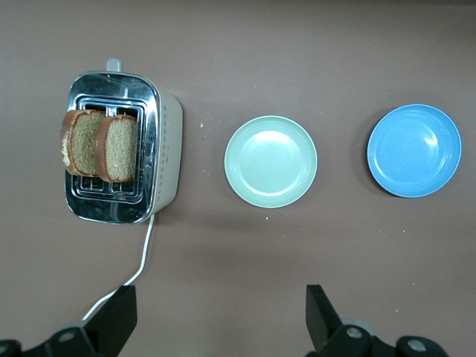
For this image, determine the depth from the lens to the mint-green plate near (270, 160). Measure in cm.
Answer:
64.0 cm.
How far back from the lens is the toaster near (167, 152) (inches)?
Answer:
20.9 in.
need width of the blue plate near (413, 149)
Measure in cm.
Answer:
19.4 cm.
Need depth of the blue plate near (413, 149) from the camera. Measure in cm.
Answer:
62.3 cm.
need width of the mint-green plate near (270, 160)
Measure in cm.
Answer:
20.1 cm.
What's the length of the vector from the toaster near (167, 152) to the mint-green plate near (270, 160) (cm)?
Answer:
22.8 cm.
